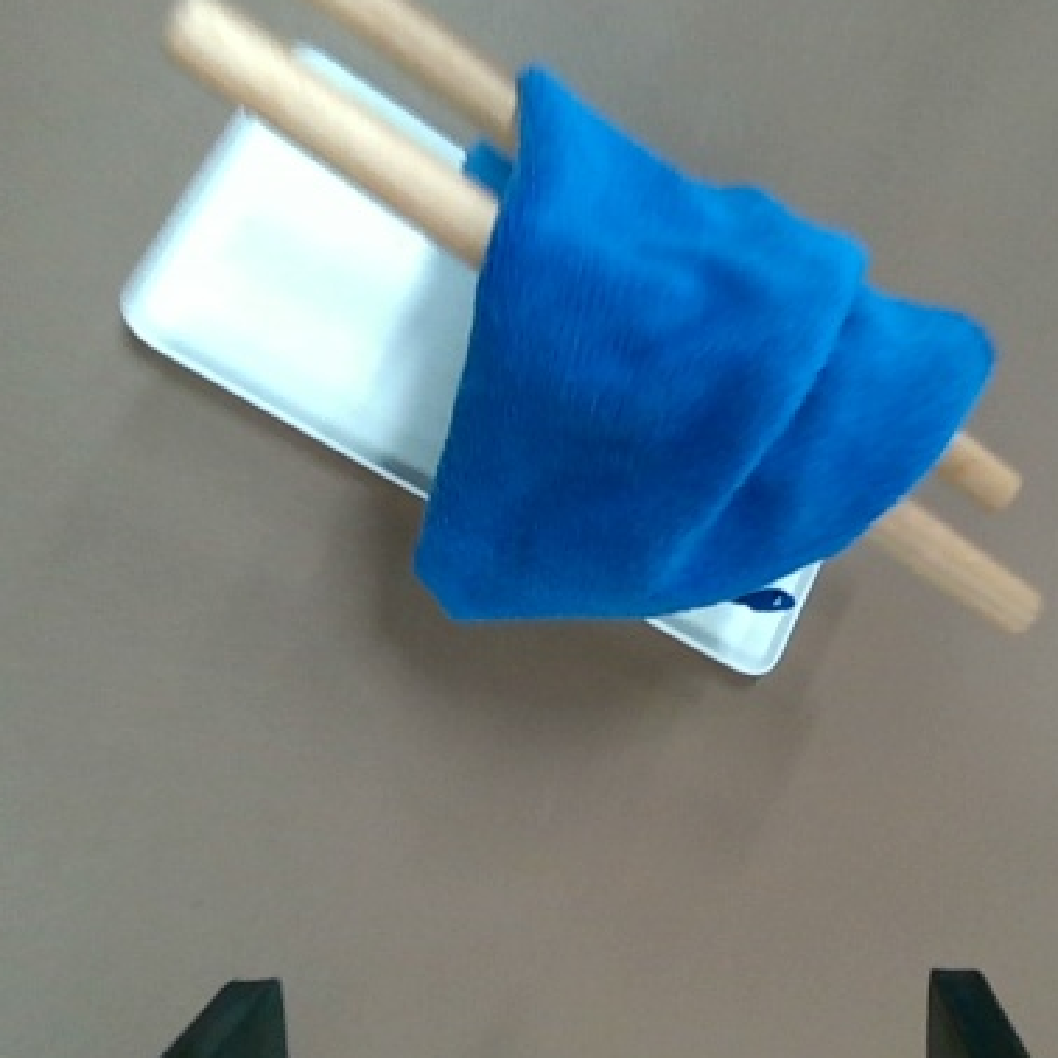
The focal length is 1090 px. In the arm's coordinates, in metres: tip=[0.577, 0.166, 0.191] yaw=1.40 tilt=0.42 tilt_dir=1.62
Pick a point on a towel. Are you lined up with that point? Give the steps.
Towel: pixel (692, 407)
Going straight down, the gripper lands at: (406, 788)
Error right in the picture ~ 0.041 m
Error up in the picture ~ 0.100 m
Picture right, in the arm's axes = (cos(yaw), sin(yaw)) = (cos(1.40), sin(1.40)) = (0.170, 0.985)
Picture up, in the arm's axes = (-sin(yaw), cos(yaw)) = (-0.985, 0.170)
Move = error right * picture right + error up * picture up = 0.041 * (0.170, 0.985) + 0.100 * (-0.985, 0.170) = (-0.092, 0.057) m
New position = tip + move = (0.577, 0.166) + (-0.092, 0.057) = (0.485, 0.223) m
Distance to move = sqrt((-0.092)**2 + 0.057**2) = 0.108 m
Lined up (within 0.02 m)? 0.108 >= 0.02, so no
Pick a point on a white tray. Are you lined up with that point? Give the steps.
White tray: pixel (284, 281)
Going straight down, the gripper lands at: (406, 788)
Error right in the picture ~ -0.034 m
Error up in the picture ~ 0.157 m
Picture right, in the arm's axes = (cos(yaw), sin(yaw)) = (cos(1.40), sin(1.40)) = (0.170, 0.985)
Picture up, in the arm's axes = (-sin(yaw), cos(yaw)) = (-0.985, 0.170)
Move = error right * picture right + error up * picture up = -0.034 * (0.170, 0.985) + 0.157 * (-0.985, 0.170) = (-0.160, -0.007) m
New position = tip + move = (0.577, 0.166) + (-0.160, -0.007) = (0.417, 0.159) m
Distance to move = sqrt((-0.160)**2 + (-0.007)**2) = 0.160 m
Lined up (within 0.02 m)? 0.160 >= 0.02, so no
